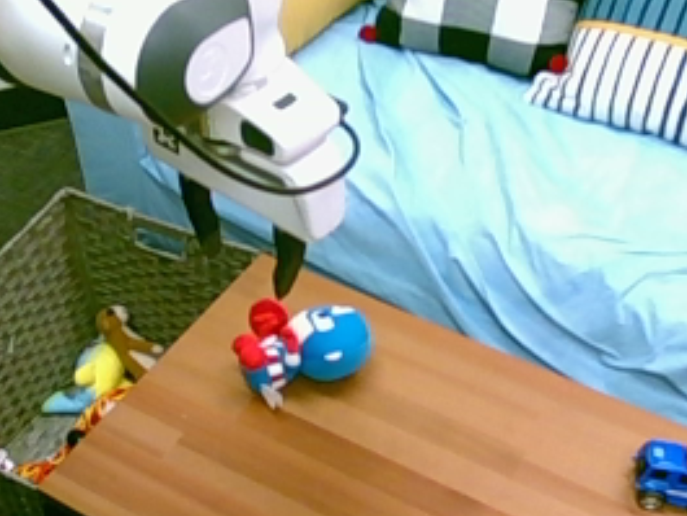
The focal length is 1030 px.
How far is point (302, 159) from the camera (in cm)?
75.5
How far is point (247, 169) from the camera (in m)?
0.816
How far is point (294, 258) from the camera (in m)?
0.879
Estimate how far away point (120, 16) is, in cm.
64.1
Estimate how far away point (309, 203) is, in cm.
77.6
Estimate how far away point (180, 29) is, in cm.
63.3
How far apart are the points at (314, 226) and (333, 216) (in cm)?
2.0
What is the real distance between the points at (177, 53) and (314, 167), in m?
0.169
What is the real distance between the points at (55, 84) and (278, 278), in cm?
28.7
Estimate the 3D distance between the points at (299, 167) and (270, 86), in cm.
6.2
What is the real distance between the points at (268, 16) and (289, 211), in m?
0.154
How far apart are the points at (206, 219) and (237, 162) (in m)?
0.111
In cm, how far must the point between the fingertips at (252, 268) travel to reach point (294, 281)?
4.9
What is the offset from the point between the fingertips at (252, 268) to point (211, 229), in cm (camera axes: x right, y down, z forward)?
-3.7, -3.5, -0.8
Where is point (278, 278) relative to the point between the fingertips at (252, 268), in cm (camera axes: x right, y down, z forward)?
2.5, 1.3, -4.3
